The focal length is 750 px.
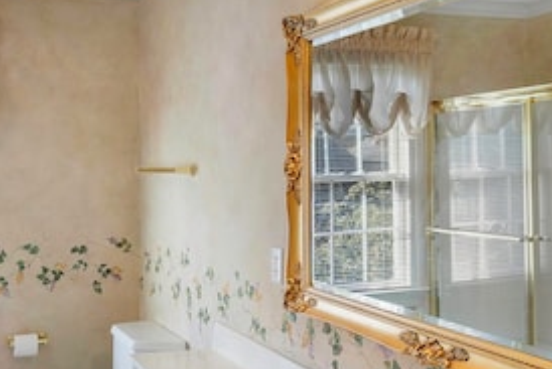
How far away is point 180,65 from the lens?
3.20 m

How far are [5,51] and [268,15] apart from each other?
5.62 feet

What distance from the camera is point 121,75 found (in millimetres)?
3804

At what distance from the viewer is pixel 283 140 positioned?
7.62 ft

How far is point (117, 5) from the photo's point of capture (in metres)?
3.81

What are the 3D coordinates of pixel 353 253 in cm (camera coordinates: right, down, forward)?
(19, 18, 195)

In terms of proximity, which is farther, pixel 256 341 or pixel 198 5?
pixel 198 5

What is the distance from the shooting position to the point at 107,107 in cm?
377

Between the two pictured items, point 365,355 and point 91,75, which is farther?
point 91,75

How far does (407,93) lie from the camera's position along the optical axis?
177 cm

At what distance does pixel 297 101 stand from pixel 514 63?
32.7 inches

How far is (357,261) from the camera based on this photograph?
1928mm

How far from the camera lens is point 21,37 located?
3.60m

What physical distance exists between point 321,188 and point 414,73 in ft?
1.54

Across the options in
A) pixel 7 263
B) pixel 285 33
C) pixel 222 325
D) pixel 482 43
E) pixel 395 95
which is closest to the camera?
pixel 482 43

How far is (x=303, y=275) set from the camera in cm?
215

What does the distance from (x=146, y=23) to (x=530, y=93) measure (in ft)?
8.56

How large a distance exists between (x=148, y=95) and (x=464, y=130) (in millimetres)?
2309

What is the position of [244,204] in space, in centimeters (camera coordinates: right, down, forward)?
(-11, 7, 257)

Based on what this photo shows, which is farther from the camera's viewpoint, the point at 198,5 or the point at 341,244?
the point at 198,5

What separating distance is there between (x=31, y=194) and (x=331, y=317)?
7.05 feet

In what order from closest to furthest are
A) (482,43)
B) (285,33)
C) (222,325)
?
(482,43), (285,33), (222,325)

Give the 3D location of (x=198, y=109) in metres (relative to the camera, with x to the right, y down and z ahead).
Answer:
(-0.31, -0.29, 2.98)
